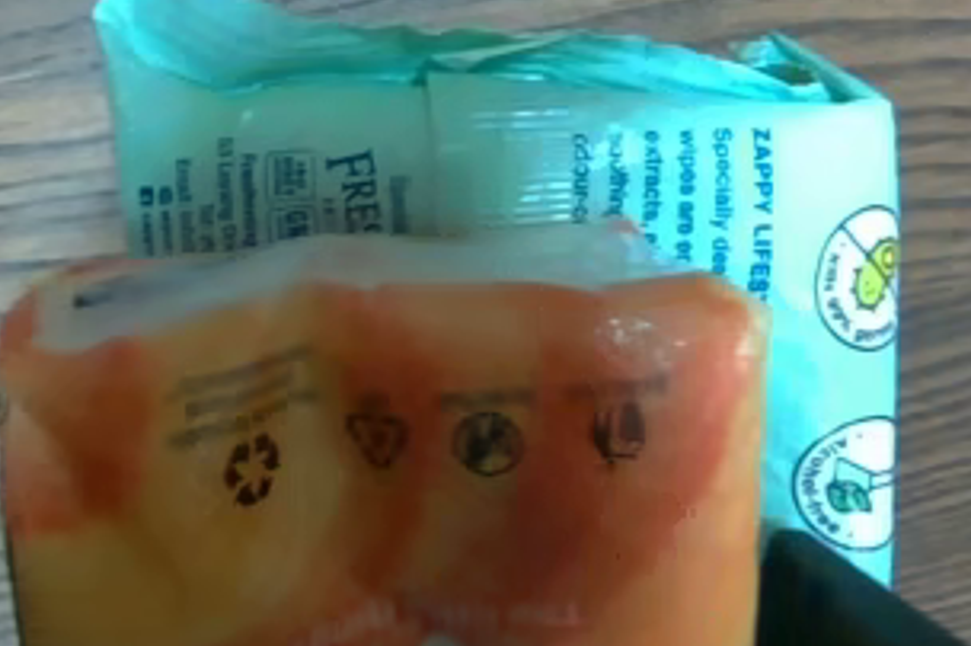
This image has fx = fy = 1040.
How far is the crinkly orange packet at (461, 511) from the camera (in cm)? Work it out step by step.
Actual size: about 5.1 cm
Opposite edges: (4, 511), (755, 511)
Size in pixels = 755 - 4 = 751 px
Distance = focal length * actual size / size in pixels = 1040 * 5.1 / 751 = 7.1 cm
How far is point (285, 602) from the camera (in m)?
0.070
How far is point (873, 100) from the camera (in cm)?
8.9
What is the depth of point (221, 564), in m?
0.069
